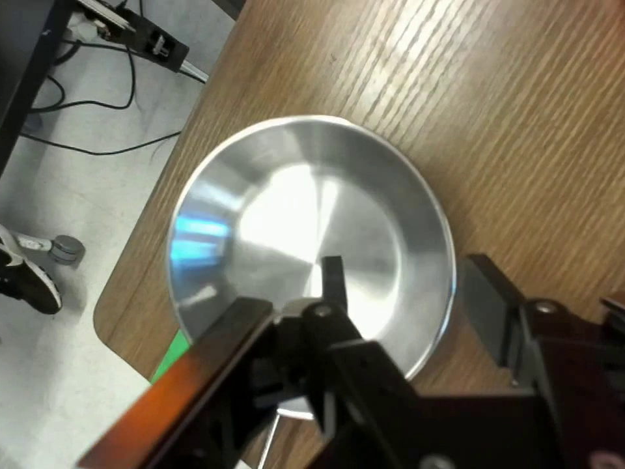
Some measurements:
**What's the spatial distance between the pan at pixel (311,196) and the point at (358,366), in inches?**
My estimate is 5.7 inches.

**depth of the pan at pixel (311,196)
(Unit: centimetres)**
23.3 centimetres from the camera.

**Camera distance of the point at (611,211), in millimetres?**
Estimated at 206 millimetres.

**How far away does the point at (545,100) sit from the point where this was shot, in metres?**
That's 0.216 metres.

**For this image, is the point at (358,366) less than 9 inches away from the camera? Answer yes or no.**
yes

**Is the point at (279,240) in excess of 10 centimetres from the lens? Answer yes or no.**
yes

